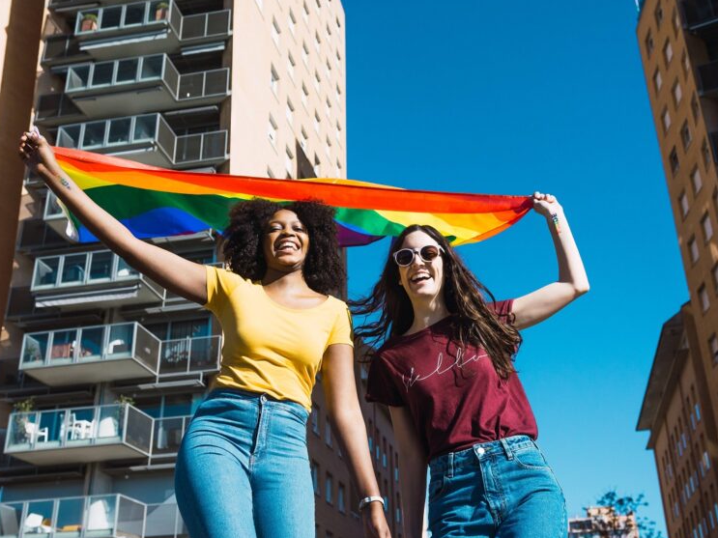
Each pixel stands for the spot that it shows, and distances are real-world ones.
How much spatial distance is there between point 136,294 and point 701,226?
25.9 m

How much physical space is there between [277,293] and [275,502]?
3.25 ft

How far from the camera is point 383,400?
12.5 ft

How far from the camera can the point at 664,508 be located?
3006 inches

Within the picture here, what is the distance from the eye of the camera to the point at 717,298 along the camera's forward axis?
1553 inches

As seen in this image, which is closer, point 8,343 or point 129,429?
point 129,429

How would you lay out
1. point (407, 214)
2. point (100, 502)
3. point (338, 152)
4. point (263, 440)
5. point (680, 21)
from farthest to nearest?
1. point (338, 152)
2. point (680, 21)
3. point (100, 502)
4. point (407, 214)
5. point (263, 440)

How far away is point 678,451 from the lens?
2454 inches

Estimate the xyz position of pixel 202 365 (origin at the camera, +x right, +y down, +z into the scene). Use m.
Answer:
(-4.96, 3.06, 28.19)

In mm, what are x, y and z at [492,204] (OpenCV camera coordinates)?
(965, -468, 6441)

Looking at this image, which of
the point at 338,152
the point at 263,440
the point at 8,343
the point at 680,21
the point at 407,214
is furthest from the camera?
the point at 338,152

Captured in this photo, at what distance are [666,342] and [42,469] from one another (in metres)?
41.1

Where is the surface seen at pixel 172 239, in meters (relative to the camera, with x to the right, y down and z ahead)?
(-6.40, -1.03, 30.56)

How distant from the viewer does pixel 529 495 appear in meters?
3.22

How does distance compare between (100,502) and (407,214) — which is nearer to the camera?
(407,214)

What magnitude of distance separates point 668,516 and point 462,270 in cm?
7712

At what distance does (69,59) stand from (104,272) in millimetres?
11056

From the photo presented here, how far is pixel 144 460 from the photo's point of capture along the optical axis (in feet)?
91.7

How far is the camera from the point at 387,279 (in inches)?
170

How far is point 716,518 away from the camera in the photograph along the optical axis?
47183mm

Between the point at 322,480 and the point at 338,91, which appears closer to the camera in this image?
the point at 322,480

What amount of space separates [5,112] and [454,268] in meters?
36.6

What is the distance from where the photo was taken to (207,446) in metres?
3.11
